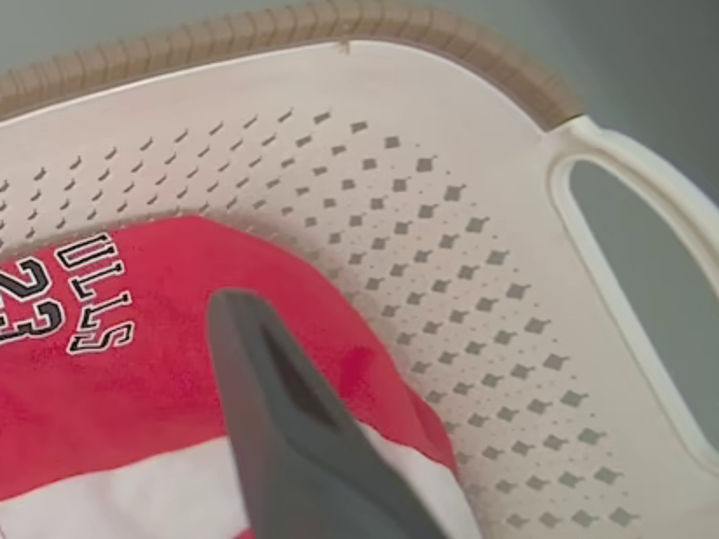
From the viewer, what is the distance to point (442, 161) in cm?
29.8

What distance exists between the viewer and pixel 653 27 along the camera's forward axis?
53.0cm

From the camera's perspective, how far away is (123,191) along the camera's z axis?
29.1cm

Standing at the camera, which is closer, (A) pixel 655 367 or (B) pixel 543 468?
(A) pixel 655 367

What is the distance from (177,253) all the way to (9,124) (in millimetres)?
126

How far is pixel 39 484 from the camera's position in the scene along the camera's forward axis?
289mm

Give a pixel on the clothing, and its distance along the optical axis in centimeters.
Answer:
[61, 409], 29.4 centimeters

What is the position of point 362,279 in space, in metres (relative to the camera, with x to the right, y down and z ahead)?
(0.000, 0.004, 0.355)

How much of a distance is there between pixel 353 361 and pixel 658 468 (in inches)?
3.93

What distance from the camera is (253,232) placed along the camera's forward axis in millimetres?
356

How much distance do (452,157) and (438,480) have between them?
112mm

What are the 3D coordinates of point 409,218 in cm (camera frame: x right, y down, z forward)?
(1.6, -1.8, 32.3)

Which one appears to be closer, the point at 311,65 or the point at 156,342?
the point at 311,65

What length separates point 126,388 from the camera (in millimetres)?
308

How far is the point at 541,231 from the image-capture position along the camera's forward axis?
29.3 cm

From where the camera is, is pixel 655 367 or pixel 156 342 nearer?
pixel 655 367

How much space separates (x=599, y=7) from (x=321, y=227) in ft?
0.831

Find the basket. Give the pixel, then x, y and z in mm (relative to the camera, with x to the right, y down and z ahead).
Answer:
(513, 290), at (46, 6, 309)

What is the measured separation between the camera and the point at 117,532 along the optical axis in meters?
0.296
